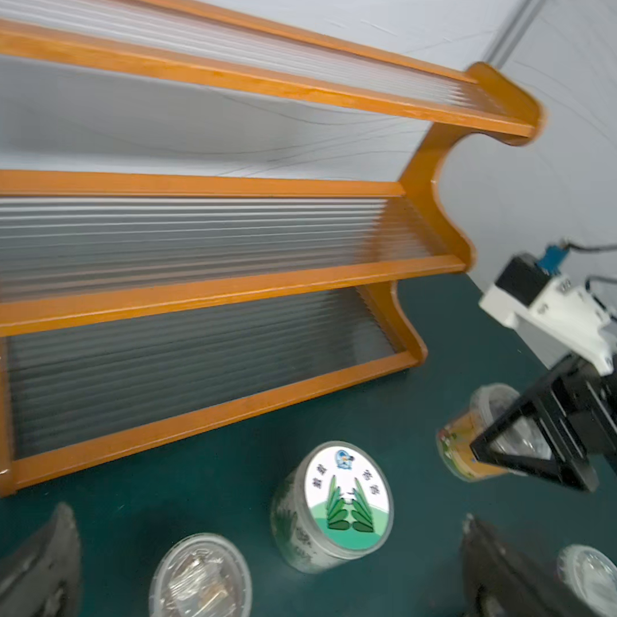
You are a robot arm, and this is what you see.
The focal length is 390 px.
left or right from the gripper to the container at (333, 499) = Right
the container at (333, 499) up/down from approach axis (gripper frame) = 17.1 centimeters down
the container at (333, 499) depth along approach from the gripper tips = 15.2 centimeters
